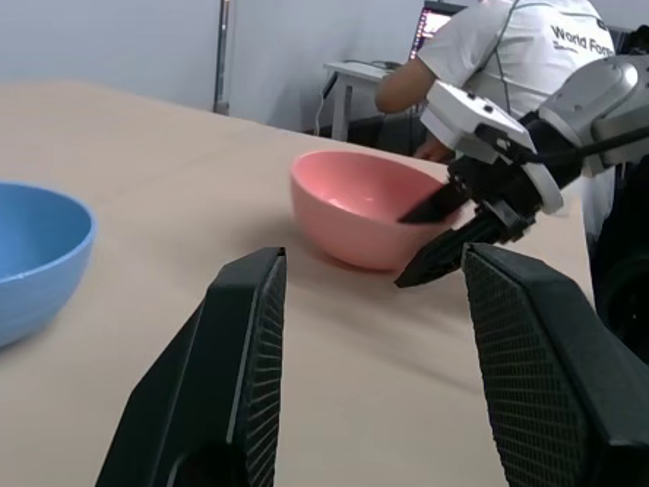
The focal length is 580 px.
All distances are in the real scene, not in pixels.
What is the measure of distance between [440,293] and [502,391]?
12.26 inches

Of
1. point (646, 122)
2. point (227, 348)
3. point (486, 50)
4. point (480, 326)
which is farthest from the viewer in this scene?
point (486, 50)

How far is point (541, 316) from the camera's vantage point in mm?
71

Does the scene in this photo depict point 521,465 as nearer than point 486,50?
Yes

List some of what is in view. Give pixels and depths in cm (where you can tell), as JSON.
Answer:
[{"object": "pink bowl", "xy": [354, 205]}, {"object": "seated person", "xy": [521, 24], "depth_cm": 103.5}]

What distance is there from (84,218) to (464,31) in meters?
0.923

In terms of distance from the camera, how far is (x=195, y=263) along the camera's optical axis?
38.6cm

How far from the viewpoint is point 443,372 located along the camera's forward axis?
1.025ft

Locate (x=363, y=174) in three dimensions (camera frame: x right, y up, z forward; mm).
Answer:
(33, 59, 488)

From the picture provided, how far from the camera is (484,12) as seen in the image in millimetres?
1053

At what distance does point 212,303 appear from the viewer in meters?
0.076

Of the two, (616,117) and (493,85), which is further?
(493,85)

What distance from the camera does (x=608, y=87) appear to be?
1.140 ft

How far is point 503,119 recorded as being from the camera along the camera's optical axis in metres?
0.348

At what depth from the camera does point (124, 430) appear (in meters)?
0.064

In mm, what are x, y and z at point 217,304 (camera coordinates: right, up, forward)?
(-14, -8, 76)

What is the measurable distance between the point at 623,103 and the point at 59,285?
33.4cm
